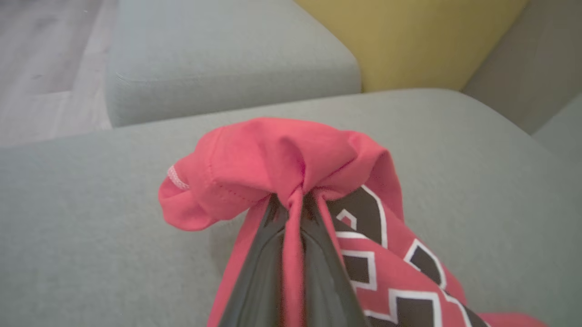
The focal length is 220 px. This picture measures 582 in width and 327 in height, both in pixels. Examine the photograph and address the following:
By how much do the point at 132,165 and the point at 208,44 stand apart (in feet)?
1.07

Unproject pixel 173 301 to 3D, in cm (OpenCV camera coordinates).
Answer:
(-7.4, 8.0, 13.6)

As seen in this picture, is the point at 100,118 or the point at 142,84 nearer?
the point at 142,84

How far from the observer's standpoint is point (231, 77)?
0.38 m

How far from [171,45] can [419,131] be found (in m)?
0.45

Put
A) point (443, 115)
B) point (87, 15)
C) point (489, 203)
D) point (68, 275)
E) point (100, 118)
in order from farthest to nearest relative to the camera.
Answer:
1. point (87, 15)
2. point (100, 118)
3. point (443, 115)
4. point (489, 203)
5. point (68, 275)

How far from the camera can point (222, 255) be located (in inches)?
6.21

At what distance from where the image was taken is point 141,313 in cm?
13.1

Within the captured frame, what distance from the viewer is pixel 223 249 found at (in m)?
0.16

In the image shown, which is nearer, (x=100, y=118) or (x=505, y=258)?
(x=505, y=258)

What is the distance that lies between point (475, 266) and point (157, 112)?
457 millimetres

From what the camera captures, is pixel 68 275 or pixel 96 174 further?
pixel 96 174

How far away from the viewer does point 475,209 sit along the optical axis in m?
0.22

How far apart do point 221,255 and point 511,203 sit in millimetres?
302

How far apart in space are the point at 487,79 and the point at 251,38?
641 millimetres

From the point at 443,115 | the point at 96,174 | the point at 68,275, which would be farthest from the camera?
the point at 443,115

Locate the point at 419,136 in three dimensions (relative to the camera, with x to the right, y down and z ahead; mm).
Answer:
(166, -48, 284)

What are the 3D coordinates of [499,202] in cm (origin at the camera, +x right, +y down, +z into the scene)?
(22.4, 3.1, 23.1)

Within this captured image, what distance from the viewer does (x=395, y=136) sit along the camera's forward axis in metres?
0.27

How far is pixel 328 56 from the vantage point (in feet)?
1.67

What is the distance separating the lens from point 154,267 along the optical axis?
0.15 meters

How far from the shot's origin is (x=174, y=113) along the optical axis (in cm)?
37.3

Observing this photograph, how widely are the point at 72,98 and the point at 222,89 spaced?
2.721 feet
